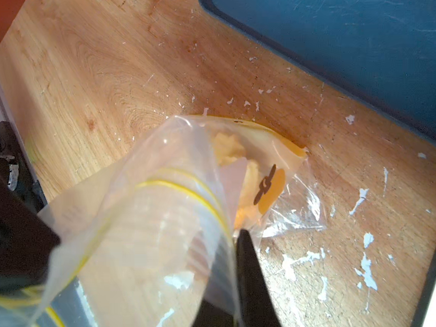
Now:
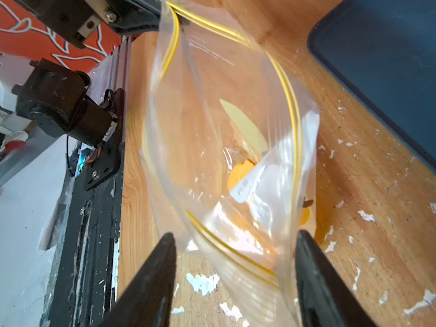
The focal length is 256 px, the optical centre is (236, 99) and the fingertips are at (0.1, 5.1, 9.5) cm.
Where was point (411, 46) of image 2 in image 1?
out of view
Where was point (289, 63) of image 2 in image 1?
[188, 27]
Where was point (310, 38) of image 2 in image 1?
out of view
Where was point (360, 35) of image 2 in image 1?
out of view
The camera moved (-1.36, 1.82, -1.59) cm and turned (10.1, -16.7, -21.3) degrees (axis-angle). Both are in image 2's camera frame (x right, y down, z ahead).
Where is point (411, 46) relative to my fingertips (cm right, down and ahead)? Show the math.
Same point in image 1: out of view, so can't triangulate
Depth ≈ 24.2 cm
Right of the camera ≈ 16.6 cm
Down from the camera ≈ -4.7 cm
Offset = (right, down, depth) - fingertips = (16.6, -4.7, 24.2) - (0.1, 5.1, 9.5) = (16.5, -9.8, 14.7) cm
Would the fingertips close on that exact spot? no
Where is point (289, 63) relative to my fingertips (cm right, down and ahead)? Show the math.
Same point in image 1: (188, 27)
Lens distortion: small, but non-square pixels can throw off triangulation
Depth ≈ 32.1 cm
Right of the camera ≈ 6.7 cm
Down from the camera ≈ -4.2 cm
Offset = (right, down, depth) - fingertips = (6.7, -4.2, 32.1) - (0.1, 5.1, 9.5) = (6.6, -9.3, 22.6) cm
Would the fingertips close on that exact spot? no
